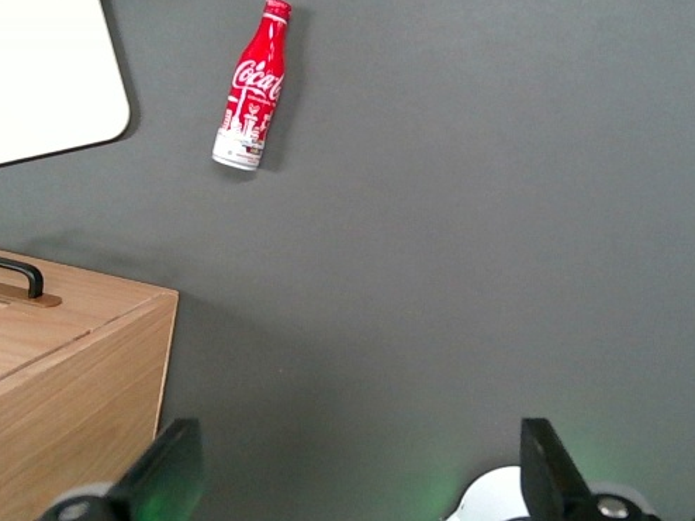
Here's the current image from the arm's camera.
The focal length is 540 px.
### Now find how far the point at 206,462 is from the point at 241,262. (Unit: inches)
10.8

### Tell me the distance between the camera and the point at 625,19. (Unit: inches)
23.0

### The point at 487,310 and the point at 168,358: distance in inches?
16.1

### Give me the range from the camera to the point at 487,310. (Unit: inches)
26.1

### Where along the depth axis is the point at 241,262, counting from the camera in inches?
26.9

### From the camera, how far is the point at 168,358 in inches?
28.1

### Let me know the depth of the point at 336,516. (Unit: inches)
28.9

### Estimate, in the real 3D scene, the distance from the point at 204,228 to the point at 336,516. (Unit: inches)
16.4

